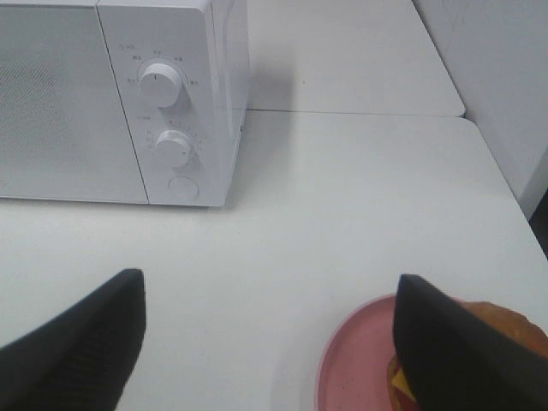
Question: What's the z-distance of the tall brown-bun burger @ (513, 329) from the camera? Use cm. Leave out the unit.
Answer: 30.6

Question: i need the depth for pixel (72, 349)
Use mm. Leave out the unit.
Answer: 76

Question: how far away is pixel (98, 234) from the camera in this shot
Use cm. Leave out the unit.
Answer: 51.4

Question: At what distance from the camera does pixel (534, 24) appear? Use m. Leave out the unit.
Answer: 0.524

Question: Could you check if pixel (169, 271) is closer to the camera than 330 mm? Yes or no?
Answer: No

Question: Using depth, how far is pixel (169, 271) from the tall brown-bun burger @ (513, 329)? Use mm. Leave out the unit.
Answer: 331

